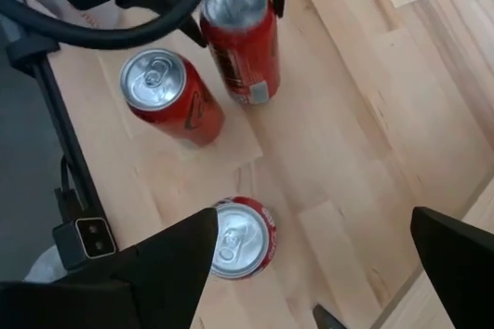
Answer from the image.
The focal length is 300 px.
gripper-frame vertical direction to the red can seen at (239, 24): up
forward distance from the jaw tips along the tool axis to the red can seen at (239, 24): 16.5 cm
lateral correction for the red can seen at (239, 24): left
